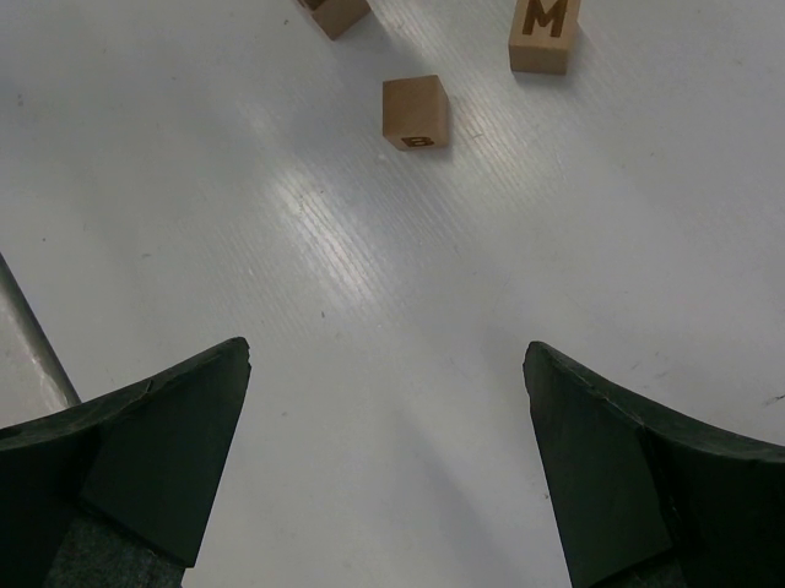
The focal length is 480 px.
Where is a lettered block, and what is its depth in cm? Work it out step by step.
Location: (543, 33)
Edge pixels: (511, 32), (574, 38)
Span in pixels = sqrt((574 - 511)**2 + (38 - 32)**2) = 63 px
Actual span ~ 3.0 cm
Depth = focal length * actual span / span in pixels = 480 * 3.0 / 63 = 22.9 cm
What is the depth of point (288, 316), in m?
0.299
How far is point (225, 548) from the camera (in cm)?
31.4
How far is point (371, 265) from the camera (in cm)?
28.4
